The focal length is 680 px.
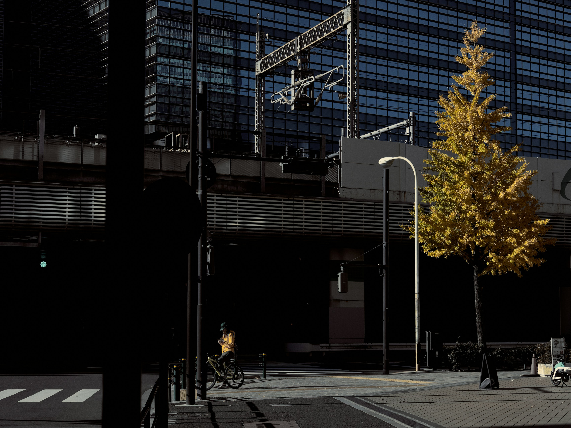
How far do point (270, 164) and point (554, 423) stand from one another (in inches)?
831

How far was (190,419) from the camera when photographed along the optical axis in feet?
41.2

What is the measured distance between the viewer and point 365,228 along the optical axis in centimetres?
3118

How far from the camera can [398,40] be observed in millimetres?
64262

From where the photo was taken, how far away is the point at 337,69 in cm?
3845

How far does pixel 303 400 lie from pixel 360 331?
15.7m

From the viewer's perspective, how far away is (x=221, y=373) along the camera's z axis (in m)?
19.2

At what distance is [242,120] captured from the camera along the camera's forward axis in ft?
204

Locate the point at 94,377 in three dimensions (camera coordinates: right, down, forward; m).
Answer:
(-6.49, 5.56, 23.37)

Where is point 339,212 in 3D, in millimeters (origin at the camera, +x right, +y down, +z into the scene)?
(2421, -64, 30791)

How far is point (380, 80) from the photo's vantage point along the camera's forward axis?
63.6 meters

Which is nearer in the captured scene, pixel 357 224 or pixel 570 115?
pixel 357 224

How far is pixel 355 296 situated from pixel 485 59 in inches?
472

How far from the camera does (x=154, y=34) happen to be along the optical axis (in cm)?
5842

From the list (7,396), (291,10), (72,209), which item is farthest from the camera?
(291,10)

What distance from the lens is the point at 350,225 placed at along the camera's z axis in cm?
3091

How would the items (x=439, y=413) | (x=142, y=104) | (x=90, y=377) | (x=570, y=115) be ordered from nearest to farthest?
1. (x=142, y=104)
2. (x=439, y=413)
3. (x=90, y=377)
4. (x=570, y=115)

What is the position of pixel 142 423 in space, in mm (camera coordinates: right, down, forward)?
(-1330, 1951, 6360)

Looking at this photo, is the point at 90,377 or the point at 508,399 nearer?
the point at 508,399

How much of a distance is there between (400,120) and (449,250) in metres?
41.0

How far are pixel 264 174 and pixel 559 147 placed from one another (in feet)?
167

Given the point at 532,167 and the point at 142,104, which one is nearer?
the point at 142,104

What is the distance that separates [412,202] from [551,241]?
7.22 metres
